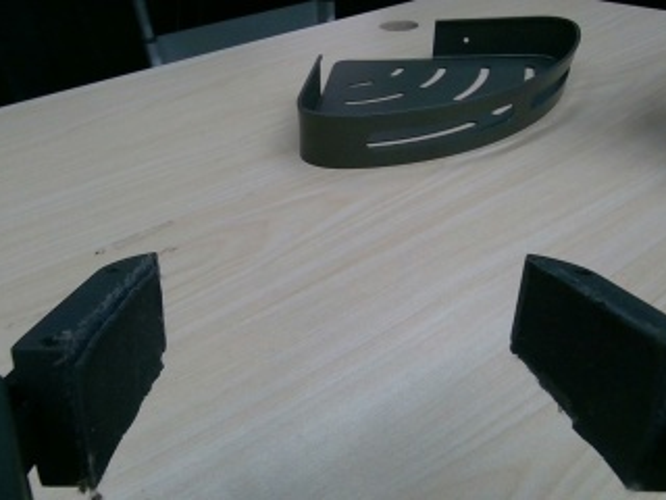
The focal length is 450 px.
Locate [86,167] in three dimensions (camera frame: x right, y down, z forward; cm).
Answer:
(-19.4, -6.5, 33.9)

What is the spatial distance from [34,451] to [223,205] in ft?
0.790

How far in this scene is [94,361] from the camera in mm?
66

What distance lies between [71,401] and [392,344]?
0.528ft

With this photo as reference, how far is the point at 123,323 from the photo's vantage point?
76 mm

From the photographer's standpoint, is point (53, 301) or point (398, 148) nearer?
point (53, 301)

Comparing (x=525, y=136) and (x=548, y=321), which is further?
(x=525, y=136)

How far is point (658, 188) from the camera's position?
0.292 m

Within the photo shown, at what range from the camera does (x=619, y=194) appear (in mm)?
289

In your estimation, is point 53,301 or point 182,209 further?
point 182,209

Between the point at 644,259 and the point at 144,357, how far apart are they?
25.5cm

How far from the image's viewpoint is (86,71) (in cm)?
114.7

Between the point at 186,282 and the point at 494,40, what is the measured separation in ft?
1.290

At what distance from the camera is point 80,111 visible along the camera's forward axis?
0.422m

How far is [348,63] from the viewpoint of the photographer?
0.477m

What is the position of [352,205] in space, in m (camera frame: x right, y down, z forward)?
(0.012, -0.029, 0.290)

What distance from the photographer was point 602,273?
0.775ft
